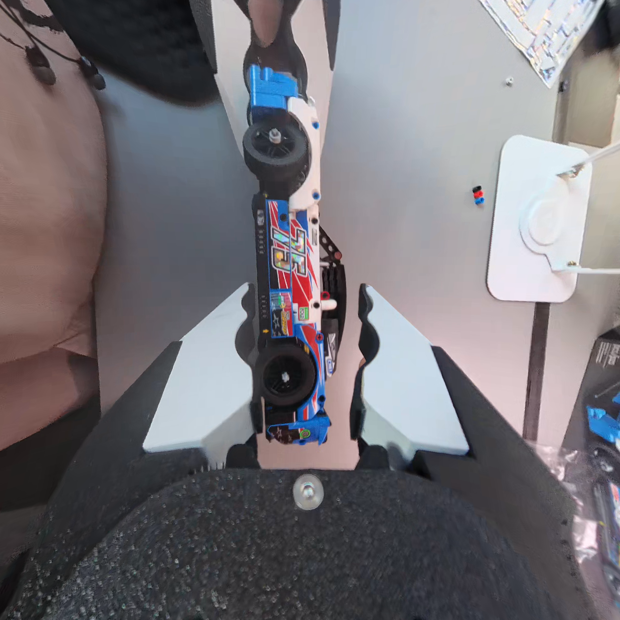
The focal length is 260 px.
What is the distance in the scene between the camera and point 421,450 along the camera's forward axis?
61 mm

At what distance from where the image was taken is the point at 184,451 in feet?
0.198

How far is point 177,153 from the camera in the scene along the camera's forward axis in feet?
0.879

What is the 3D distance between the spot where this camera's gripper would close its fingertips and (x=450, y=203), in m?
0.299

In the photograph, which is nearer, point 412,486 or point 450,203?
point 412,486

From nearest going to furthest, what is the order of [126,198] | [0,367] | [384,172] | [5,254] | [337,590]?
1. [337,590]
2. [5,254]
3. [0,367]
4. [126,198]
5. [384,172]

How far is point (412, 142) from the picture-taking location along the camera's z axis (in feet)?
1.069

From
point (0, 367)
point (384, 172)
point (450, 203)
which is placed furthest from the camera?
point (450, 203)

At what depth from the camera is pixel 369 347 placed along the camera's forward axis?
10.1 centimetres

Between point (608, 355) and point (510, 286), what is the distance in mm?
215

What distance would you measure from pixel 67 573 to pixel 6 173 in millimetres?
241

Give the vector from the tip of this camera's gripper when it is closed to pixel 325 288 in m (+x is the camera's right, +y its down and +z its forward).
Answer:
(0.013, -0.004, 0.069)

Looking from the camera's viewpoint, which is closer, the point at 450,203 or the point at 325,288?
the point at 325,288

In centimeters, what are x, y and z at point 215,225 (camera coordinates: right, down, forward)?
(-10.3, -9.2, 28.3)

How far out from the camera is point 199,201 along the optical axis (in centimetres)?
27.7

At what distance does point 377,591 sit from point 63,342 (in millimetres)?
298

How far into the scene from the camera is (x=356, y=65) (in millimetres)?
300

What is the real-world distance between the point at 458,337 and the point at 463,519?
1.230ft

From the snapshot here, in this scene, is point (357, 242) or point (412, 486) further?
point (357, 242)

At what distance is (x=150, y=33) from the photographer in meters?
0.236

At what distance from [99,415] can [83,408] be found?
0.059ft

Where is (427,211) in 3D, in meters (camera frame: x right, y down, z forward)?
(0.153, -0.129, 0.341)

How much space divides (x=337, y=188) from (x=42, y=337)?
1.030 feet

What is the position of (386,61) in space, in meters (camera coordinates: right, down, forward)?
(0.090, -0.294, 0.307)

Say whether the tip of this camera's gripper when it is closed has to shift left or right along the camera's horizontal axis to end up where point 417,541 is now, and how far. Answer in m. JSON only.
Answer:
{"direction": "right", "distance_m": 0.018}

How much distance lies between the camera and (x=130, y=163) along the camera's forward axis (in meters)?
0.259

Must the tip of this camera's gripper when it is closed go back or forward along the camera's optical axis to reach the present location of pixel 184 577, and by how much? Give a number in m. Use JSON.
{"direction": "back", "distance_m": 0.113}
